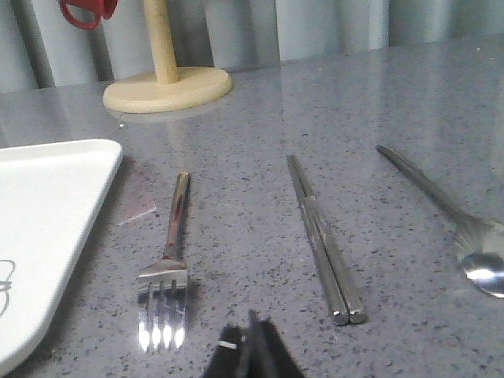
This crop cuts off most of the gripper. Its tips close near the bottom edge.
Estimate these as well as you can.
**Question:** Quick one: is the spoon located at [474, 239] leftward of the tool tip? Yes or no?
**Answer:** no

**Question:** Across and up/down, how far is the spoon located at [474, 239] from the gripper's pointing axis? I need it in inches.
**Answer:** right by 4.6 and down by 1.0

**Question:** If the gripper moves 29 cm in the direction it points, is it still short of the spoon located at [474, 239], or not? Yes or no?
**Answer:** no

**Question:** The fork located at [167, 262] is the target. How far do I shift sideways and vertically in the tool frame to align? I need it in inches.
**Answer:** left by 1.7 and down by 1.5

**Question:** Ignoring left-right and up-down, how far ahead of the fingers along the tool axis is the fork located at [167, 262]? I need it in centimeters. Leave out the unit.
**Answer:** 14.3

